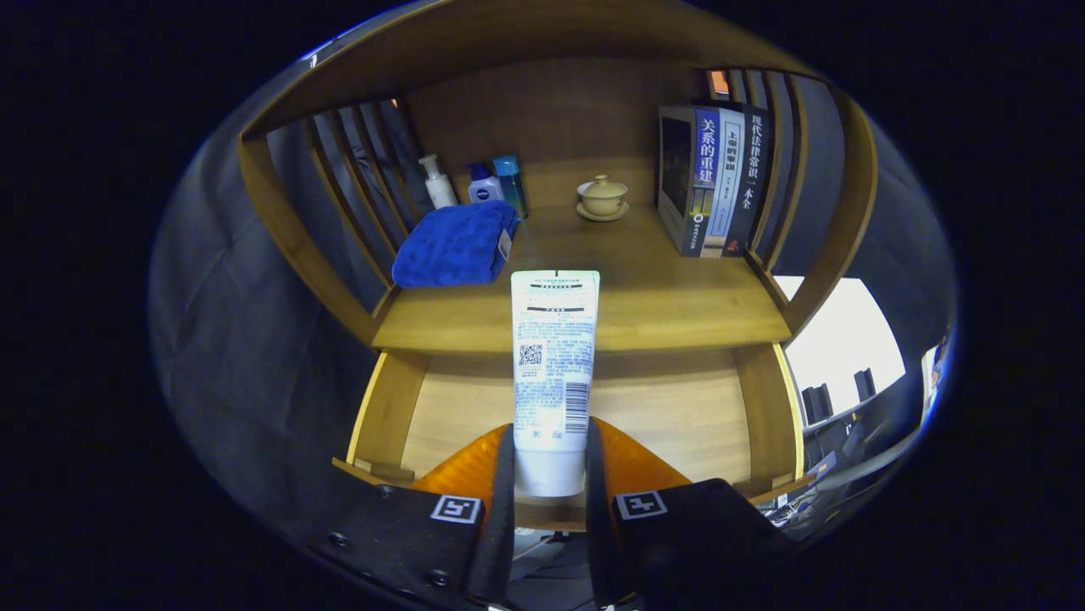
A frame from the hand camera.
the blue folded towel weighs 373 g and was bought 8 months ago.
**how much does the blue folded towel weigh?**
the blue folded towel weighs 373 g.

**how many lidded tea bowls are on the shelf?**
just one

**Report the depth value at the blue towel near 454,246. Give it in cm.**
roughly 35.4 cm

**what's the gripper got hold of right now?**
a white tube with printed text

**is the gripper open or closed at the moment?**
it's closed around the thing it's holding.

